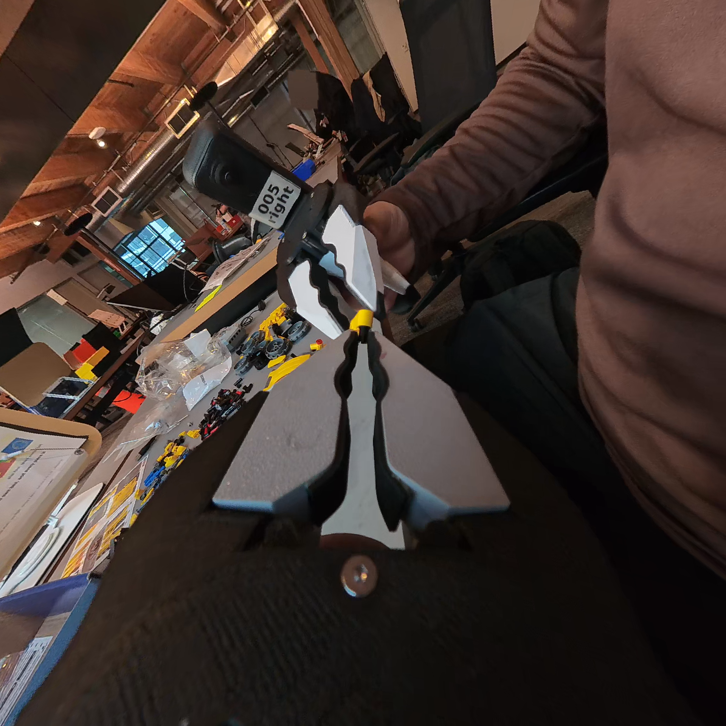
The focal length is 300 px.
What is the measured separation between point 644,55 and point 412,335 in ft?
4.435

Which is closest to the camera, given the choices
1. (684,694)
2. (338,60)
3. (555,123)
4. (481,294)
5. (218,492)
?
(218,492)

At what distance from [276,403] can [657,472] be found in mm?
217

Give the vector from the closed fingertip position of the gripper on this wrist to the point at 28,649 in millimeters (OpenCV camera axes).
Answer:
(-361, 324, 176)

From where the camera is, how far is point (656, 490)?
0.598 ft

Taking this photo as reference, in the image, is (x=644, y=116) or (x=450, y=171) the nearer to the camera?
(x=644, y=116)

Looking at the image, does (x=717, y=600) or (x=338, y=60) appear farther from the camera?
(x=338, y=60)

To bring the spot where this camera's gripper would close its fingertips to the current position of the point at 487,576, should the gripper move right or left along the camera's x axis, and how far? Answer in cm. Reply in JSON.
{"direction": "right", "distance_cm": 2.1}

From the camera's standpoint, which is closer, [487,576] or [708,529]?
[487,576]

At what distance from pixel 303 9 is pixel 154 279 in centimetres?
331.3

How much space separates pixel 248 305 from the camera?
2.708 ft

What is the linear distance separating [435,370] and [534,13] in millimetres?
6378

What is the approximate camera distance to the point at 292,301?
218 millimetres

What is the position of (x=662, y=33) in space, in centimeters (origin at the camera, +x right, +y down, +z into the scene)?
(12.7, -14.0, 12.9)

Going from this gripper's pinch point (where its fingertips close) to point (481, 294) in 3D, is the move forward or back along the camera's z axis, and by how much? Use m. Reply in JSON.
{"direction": "forward", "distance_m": 0.662}

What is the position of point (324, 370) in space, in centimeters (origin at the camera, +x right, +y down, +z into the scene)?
(-1.3, 0.3, 10.5)

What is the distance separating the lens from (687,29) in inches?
4.70

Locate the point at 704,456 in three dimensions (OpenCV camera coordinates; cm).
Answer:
(16.3, 4.5, 14.5)

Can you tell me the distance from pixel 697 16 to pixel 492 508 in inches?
7.74

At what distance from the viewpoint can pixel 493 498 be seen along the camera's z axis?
6.5 centimetres

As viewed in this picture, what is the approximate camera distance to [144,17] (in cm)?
274.4

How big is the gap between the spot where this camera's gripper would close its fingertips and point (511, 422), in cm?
23.0

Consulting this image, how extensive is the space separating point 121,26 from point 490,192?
4439mm

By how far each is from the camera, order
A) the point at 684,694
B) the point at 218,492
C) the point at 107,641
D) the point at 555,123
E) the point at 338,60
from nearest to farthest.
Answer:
the point at 107,641 < the point at 218,492 < the point at 684,694 < the point at 555,123 < the point at 338,60

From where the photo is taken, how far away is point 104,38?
9.089 feet

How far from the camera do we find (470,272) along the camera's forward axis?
0.803 m

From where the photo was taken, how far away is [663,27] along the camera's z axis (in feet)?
0.421
